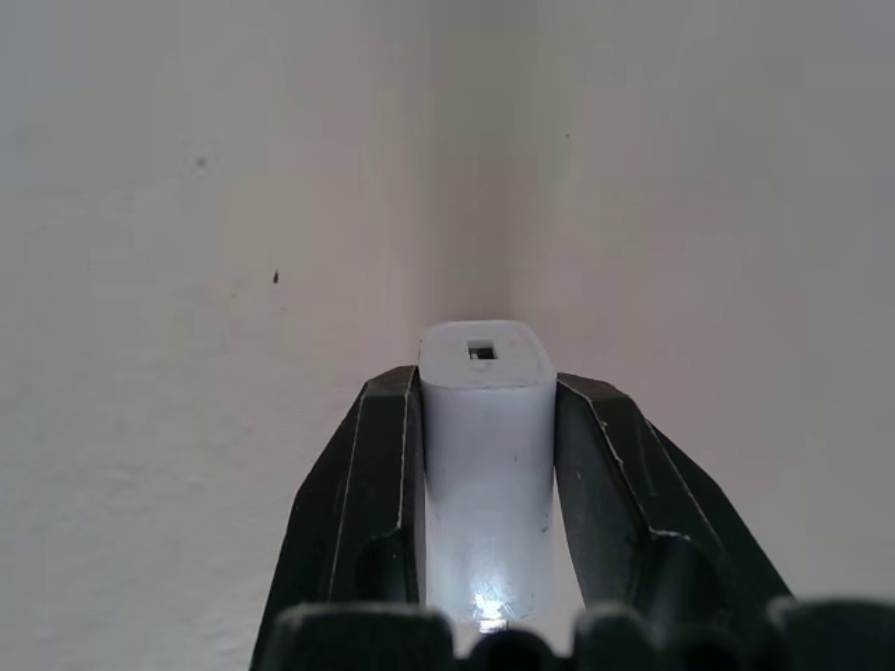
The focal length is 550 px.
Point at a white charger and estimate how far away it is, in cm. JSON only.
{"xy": [487, 420], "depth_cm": 8.8}
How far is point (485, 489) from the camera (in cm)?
9.2
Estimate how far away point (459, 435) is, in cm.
8.9
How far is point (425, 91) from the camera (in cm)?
12.4
